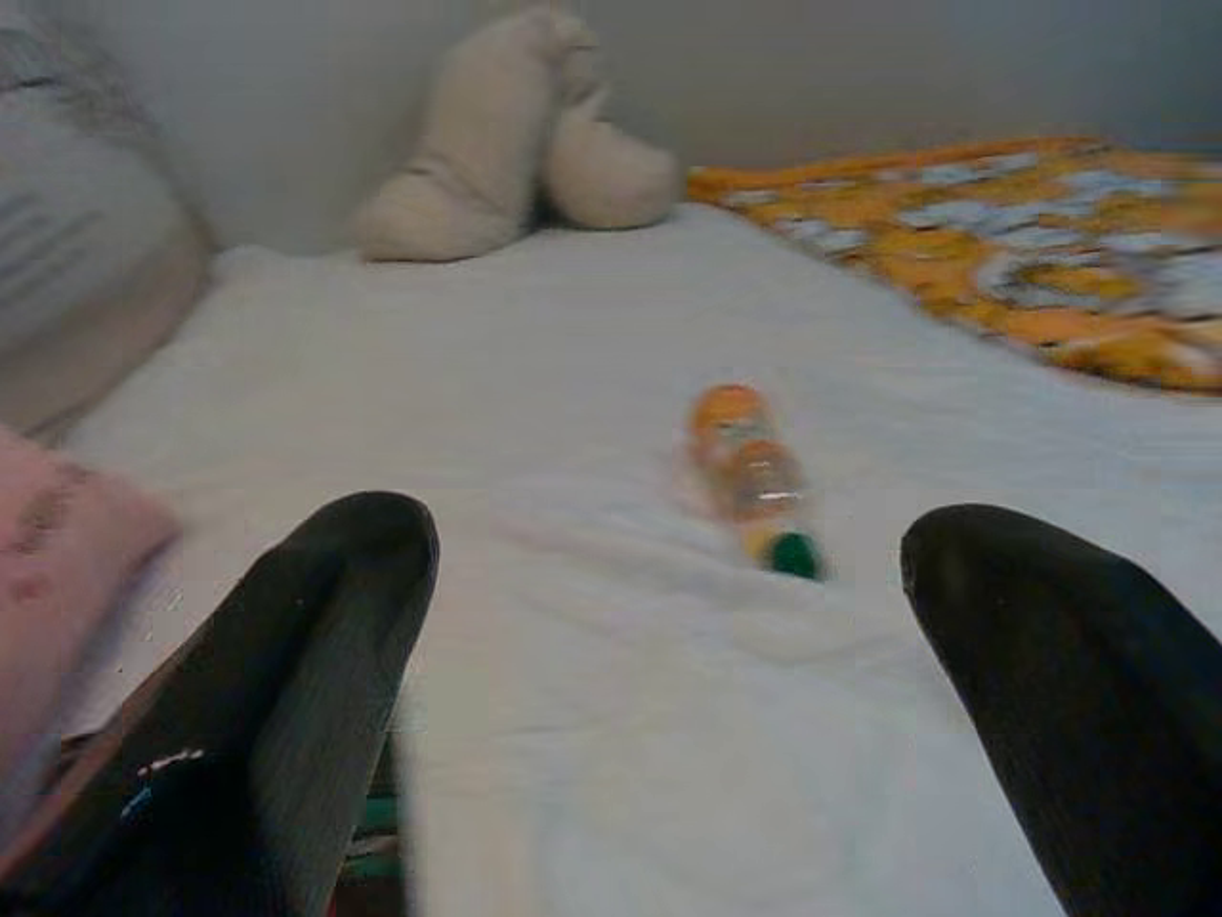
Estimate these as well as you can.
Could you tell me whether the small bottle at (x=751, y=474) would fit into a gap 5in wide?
yep
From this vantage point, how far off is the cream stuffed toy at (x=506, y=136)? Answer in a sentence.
The estimated depth of the cream stuffed toy at (x=506, y=136) from the camera is 1086mm.
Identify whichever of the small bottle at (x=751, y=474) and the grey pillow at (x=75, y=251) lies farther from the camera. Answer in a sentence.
Between the small bottle at (x=751, y=474) and the grey pillow at (x=75, y=251), the more distant from the lens is the grey pillow.
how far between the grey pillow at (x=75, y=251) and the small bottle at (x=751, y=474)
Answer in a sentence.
The real-world distance between the grey pillow at (x=75, y=251) and the small bottle at (x=751, y=474) is approximately 717mm.
